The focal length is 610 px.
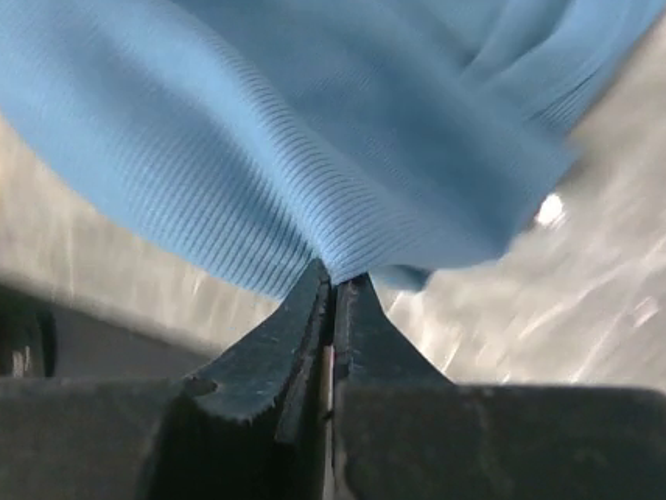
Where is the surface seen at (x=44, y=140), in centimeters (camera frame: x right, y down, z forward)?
(-7.8, -3.0, 16.6)

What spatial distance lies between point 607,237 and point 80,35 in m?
0.177

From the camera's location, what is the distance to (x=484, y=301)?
243mm

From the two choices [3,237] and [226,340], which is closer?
[226,340]

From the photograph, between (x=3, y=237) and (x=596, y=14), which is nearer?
(x=596, y=14)

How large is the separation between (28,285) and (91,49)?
0.302m

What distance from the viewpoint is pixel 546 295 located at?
0.749ft

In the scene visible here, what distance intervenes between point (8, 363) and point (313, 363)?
41.5 cm

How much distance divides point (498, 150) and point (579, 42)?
4.4cm

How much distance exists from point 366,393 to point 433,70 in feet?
0.651

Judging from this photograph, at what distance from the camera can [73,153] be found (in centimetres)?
16.1

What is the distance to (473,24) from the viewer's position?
0.210 m

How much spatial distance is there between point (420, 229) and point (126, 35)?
0.293 ft

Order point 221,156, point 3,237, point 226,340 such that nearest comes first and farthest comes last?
point 221,156 < point 226,340 < point 3,237

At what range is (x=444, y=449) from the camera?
32 mm

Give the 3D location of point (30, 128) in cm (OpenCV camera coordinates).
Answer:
(-8.2, -3.3, 16.7)

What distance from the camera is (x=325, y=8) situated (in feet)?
0.766

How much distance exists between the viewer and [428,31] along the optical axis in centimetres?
21.8

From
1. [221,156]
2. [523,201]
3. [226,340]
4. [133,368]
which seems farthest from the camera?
[133,368]

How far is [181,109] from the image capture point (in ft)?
0.487

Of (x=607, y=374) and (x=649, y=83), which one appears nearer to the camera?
(x=649, y=83)

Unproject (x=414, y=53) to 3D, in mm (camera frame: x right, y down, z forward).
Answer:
(30, -72, 219)

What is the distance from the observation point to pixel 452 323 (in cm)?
25.3
